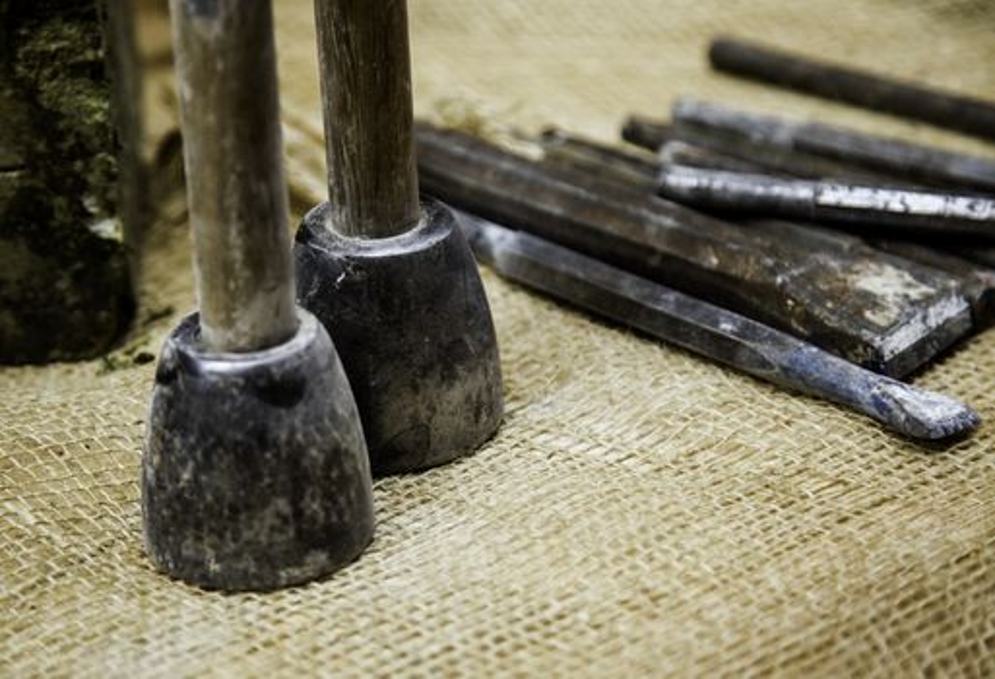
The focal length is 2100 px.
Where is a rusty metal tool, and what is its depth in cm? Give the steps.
Pixel: (708, 257)
Endpoints: (421, 160), (957, 338)
Apparent size = √((957 − 421)² + (338 − 160)²) = 565 px
True size ≈ 19.4 cm
Depth = focal length × true size ÷ apparent size = 2100 × 19.4 ÷ 565 = 72.1 cm
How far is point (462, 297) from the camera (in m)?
0.64
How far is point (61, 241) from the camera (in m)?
0.71
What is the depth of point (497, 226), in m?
0.77
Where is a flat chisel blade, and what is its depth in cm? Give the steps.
Pixel: (714, 330)
Endpoints: (458, 218), (974, 427)
Apparent size = √((974 − 458)² + (427 − 218)²) = 557 px
True size ≈ 18.6 cm
Depth = focal length × true size ÷ apparent size = 2100 × 18.6 ÷ 557 = 70.1 cm
